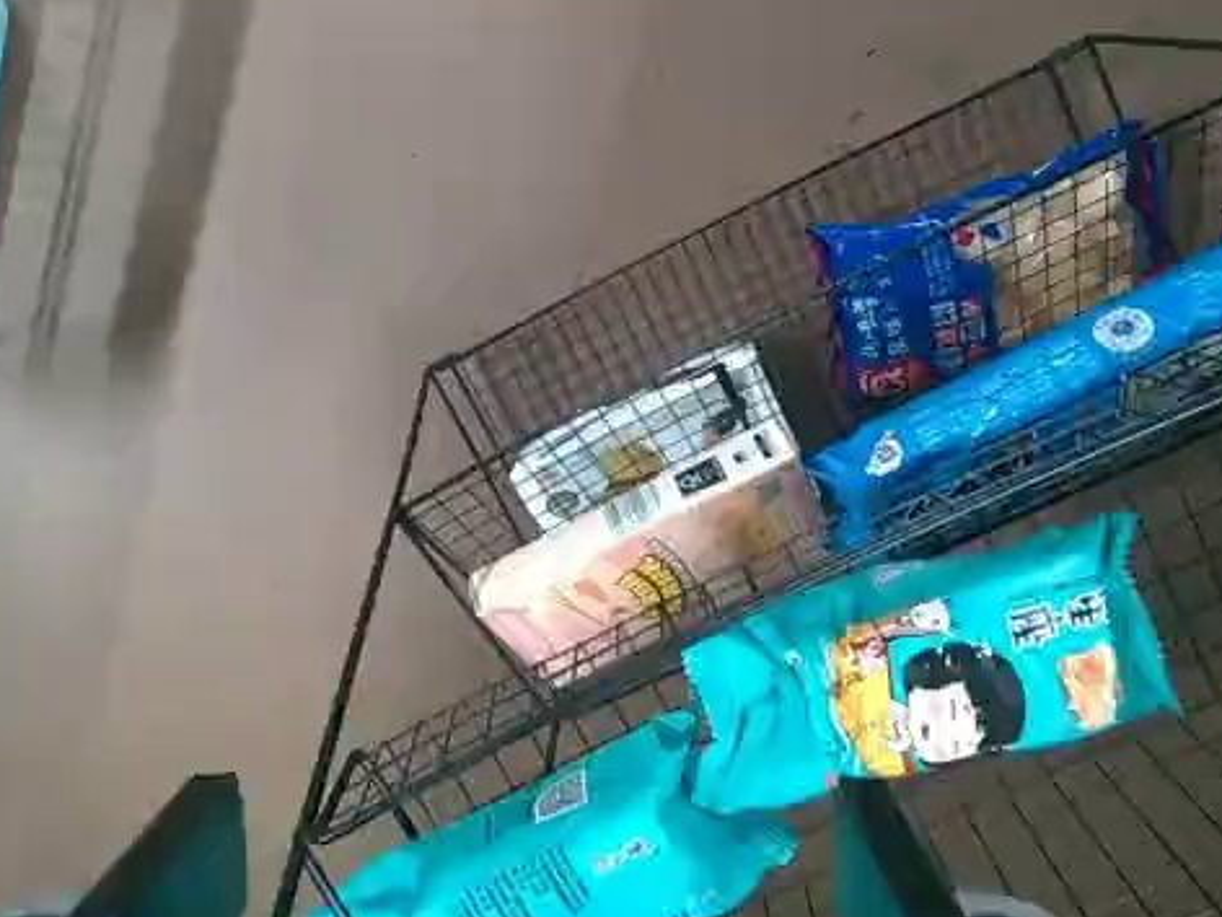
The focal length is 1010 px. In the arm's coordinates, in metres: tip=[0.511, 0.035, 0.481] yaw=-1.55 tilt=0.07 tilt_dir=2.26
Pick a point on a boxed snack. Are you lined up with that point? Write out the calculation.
Boxed snack: at (640, 509)
Going straight down, the gripper lands at: (628, 413)
Gap right in the image ~ 0.009 m
Gap up in the image ~ -0.021 m
Image right, in the arm's axes = (cos(yaw), sin(yaw)) = (cos(-1.55), sin(-1.55)) = (0.021, -1.000)
Image up, in the arm's axes = (-sin(yaw), cos(yaw)) = (1.000, 0.021)
Move = gap right * image right + gap up * image up = 0.009 * (0.021, -1.000) + (-0.021) * (1.000, 0.021) = (-0.021, -0.009) m
New position = tip + move = (0.511, 0.035) + (-0.021, -0.009) = (0.490, 0.026) m
Distance to move = sqrt((-0.021)**2 + (-0.009)**2) = 0.023 m
Lined up (within 0.02 m)? 0.023 >= 0.02, so no
